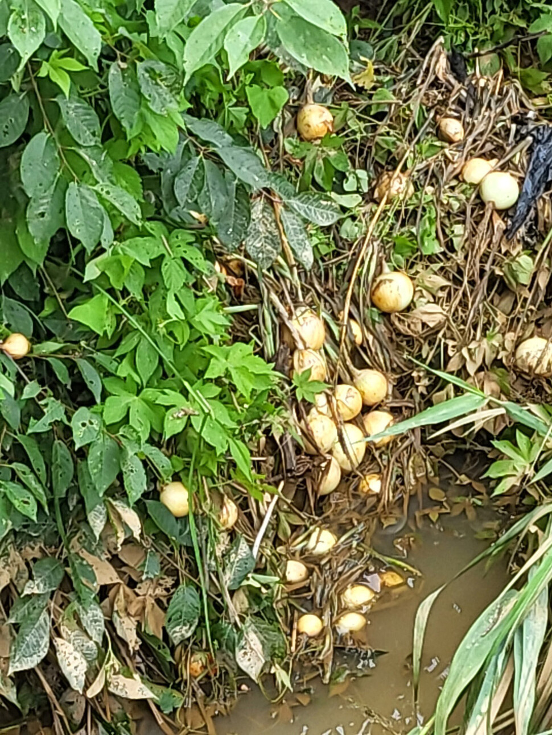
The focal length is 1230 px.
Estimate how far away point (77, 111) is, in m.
1.737
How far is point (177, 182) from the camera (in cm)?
189.2
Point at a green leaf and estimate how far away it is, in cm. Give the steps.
Position in the image: (312, 45)
Opposite edges: (276, 20), (349, 77)
Span in pixels = sqrt((349 - 276)^2 + (77 - 20)^2) = 93 px
Real span ≈ 11.0 cm
Depth = focal length * real span / span in pixels = 1230 * 11.0 / 93 = 145.5 cm
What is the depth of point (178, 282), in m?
1.936
